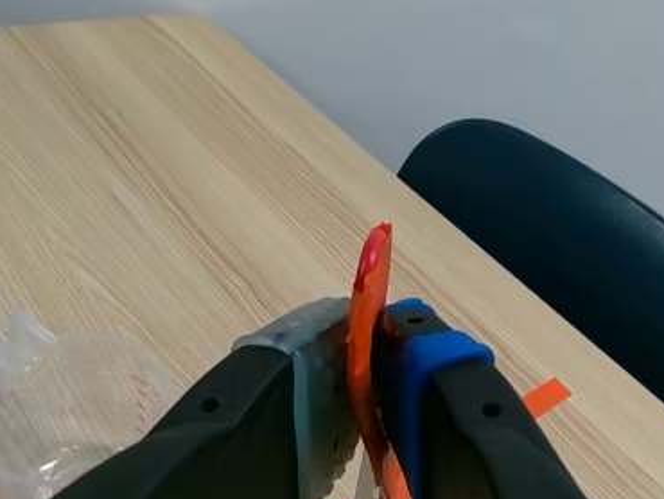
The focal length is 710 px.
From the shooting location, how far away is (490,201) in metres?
0.671

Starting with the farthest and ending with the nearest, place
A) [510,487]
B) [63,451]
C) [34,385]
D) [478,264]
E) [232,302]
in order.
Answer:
1. [478,264]
2. [232,302]
3. [63,451]
4. [34,385]
5. [510,487]

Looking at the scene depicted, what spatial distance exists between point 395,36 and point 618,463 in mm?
623

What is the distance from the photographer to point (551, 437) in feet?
1.593

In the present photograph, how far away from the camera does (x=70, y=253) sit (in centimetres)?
55.6

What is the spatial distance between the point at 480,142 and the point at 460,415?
0.625 m

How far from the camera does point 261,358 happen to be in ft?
0.331

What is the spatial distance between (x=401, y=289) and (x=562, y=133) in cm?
53.7

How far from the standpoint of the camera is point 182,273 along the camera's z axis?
0.559 metres

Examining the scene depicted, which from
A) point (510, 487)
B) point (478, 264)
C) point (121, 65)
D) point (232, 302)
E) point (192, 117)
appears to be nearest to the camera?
point (510, 487)

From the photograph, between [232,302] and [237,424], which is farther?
[232,302]

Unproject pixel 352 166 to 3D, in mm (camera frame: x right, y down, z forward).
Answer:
(22, -83, 717)

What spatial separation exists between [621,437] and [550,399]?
6.1 centimetres

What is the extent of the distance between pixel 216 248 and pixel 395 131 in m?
0.479

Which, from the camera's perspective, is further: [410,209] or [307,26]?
[307,26]

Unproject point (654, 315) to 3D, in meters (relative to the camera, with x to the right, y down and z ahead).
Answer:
(0.277, 0.055, 0.572)

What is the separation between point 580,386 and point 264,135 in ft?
1.295

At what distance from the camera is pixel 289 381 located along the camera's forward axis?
0.100 metres

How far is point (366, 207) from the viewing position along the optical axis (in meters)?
0.665

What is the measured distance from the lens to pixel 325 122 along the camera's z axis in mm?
771

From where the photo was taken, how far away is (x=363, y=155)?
29.01 inches

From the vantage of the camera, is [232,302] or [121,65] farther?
[121,65]

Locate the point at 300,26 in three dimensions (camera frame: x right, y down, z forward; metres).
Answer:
(-0.036, -0.276, 0.910)
